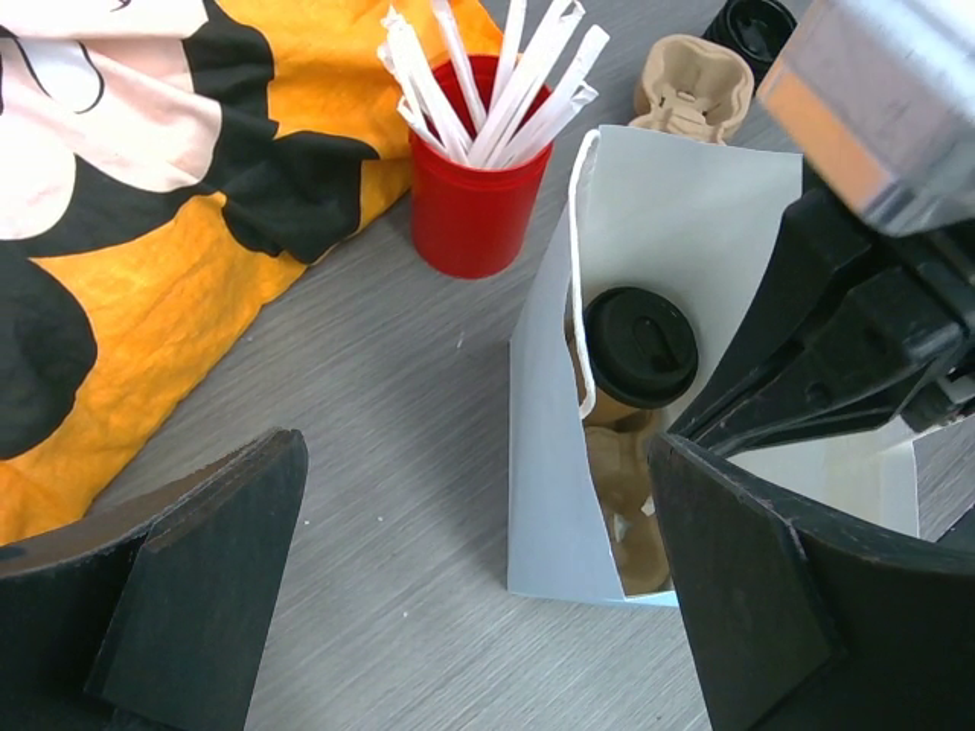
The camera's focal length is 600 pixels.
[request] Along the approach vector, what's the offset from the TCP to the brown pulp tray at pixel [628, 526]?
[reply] 12.1 cm along the approach axis.
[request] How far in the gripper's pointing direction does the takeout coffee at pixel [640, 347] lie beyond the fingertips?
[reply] Approximately 18.0 cm.
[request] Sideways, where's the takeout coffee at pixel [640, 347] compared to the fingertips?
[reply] 10.5 cm right.
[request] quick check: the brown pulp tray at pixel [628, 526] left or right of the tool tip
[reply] That's right.
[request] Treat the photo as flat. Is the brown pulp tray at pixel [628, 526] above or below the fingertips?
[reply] The brown pulp tray at pixel [628, 526] appears below the fingertips in the photo.
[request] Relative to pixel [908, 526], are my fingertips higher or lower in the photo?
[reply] The fingertips are higher in the photo.
